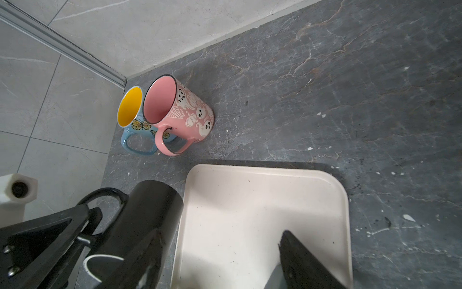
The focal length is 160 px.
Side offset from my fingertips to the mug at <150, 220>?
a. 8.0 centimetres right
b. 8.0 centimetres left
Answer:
b
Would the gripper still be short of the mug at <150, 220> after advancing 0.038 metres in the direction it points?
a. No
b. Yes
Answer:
b
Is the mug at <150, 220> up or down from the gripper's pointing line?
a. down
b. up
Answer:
a
